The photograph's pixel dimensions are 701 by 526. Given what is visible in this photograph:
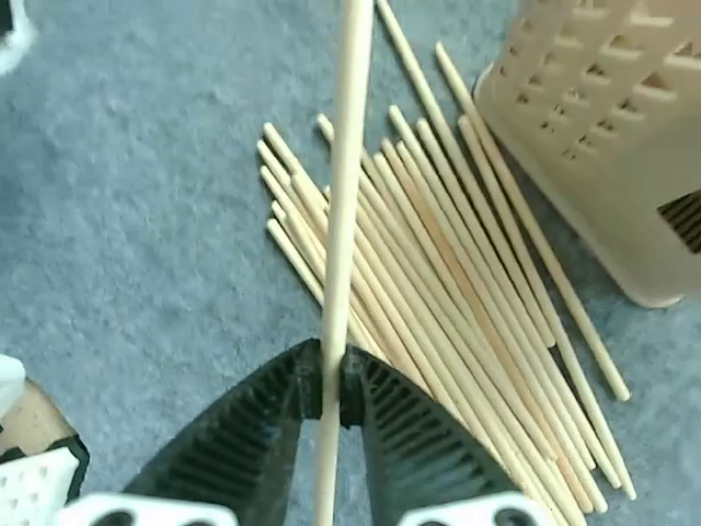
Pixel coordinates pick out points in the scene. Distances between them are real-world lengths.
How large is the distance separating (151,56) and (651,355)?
0.931 feet

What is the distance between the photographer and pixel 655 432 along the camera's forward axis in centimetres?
23.0

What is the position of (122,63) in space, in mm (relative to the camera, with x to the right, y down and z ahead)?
(-120, -100, 248)

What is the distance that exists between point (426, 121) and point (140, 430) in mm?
200

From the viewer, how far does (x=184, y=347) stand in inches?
9.13

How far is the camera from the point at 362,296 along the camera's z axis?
233 millimetres

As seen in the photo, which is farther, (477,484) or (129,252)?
(129,252)

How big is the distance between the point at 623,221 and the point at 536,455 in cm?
11.0

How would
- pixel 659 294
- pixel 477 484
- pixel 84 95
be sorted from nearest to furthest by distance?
pixel 477 484 < pixel 659 294 < pixel 84 95

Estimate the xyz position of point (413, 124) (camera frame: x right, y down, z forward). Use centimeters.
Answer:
(2.5, -7.0, 24.8)

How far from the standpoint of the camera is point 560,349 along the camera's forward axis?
0.233m

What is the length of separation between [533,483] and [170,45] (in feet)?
0.894

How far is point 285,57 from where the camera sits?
0.819 ft

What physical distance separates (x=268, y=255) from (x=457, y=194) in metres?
0.096

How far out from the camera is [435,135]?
9.79 inches

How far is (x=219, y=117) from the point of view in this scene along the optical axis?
0.246m

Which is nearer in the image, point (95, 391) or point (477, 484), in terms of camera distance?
point (477, 484)

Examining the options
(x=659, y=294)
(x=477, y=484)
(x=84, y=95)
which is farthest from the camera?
(x=84, y=95)

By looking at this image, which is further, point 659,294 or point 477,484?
point 659,294

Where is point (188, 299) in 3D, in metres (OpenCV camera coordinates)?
(-0.083, 0.017, 0.235)

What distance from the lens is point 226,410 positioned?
0.325 ft

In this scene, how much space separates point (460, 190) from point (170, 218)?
142 mm

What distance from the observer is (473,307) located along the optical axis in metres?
0.233
